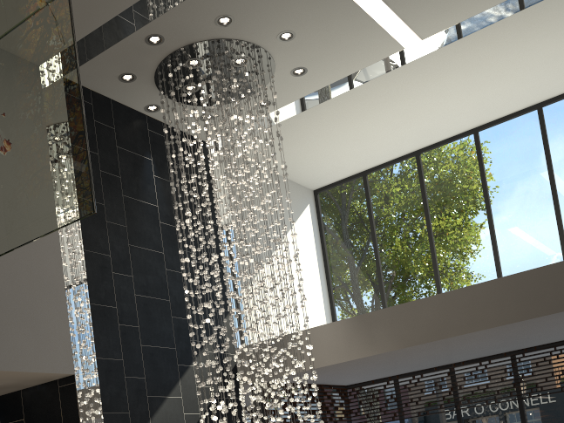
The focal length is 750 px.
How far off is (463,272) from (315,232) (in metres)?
2.47

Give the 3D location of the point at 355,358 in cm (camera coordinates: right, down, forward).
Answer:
(86, 167, 870)

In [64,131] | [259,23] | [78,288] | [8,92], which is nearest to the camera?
[64,131]

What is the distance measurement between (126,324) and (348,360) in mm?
2625

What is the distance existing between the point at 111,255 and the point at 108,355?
1109mm

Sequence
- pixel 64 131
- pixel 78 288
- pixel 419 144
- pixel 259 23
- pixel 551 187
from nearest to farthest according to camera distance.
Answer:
1. pixel 64 131
2. pixel 78 288
3. pixel 259 23
4. pixel 551 187
5. pixel 419 144

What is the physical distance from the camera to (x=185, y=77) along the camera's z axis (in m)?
8.72

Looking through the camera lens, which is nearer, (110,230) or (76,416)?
(76,416)

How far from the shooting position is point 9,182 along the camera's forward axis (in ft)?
6.71

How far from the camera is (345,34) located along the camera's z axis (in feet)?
27.7

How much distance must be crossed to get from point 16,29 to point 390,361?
7785mm

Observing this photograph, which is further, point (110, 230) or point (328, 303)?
point (328, 303)

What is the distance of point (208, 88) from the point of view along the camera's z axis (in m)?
9.01

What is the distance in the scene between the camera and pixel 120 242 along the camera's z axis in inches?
325

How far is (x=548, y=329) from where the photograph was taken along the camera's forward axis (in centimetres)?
852

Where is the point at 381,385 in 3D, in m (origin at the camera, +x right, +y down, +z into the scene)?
(1.47, 2.51, 10.85)

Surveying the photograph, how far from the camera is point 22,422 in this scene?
7.38 meters

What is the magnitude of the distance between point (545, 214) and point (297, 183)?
145 inches

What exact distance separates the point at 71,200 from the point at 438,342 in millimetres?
6954

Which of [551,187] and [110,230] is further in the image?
[551,187]

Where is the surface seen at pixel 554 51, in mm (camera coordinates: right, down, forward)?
(3113, -1751, 9415)

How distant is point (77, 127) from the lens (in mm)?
1924

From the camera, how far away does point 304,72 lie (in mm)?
9019
